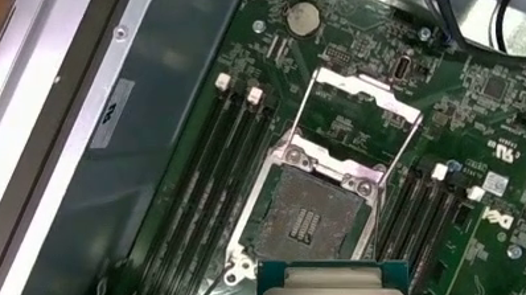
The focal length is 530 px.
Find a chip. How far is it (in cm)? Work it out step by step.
Pixel: (312, 214)
Endpoints: (268, 209), (345, 237)
Size in the image = √((345 − 268)² + (237 − 209)²) = 82 px
True size ≈ 4.9 cm
Distance = focal length × true size ÷ size in the image = 530 × 4.9 ÷ 82 = 31.7 cm
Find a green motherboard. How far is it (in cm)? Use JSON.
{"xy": [512, 201], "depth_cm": 31.2}
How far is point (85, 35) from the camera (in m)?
0.17
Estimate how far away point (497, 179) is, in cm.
31.3
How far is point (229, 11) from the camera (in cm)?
31.5
